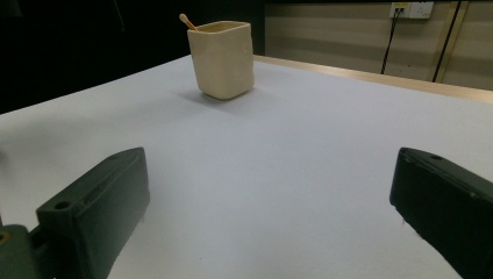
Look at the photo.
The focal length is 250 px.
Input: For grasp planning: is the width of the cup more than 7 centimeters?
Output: Yes.
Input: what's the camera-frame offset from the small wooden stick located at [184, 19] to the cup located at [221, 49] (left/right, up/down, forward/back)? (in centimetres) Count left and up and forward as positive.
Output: [-6.0, -5.5, -2.1]
